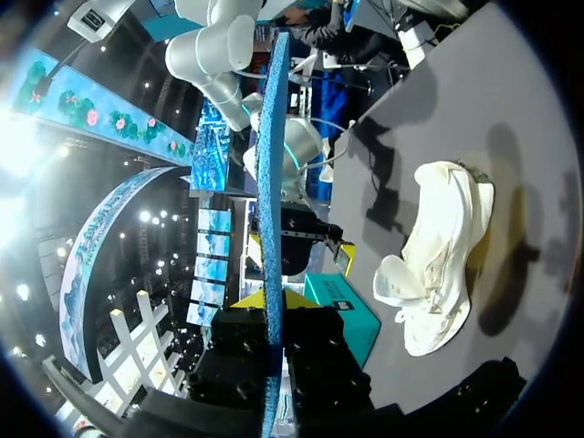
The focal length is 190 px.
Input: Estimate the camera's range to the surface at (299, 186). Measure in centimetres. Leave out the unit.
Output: 42.6
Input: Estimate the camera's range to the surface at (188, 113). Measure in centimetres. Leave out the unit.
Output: 524.5
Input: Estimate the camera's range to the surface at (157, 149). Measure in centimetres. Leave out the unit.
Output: 407.0
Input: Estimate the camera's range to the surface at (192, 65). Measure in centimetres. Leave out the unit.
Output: 26.4
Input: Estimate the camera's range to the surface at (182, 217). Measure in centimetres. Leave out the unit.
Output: 580.9
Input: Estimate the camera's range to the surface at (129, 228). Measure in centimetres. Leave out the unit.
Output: 363.4
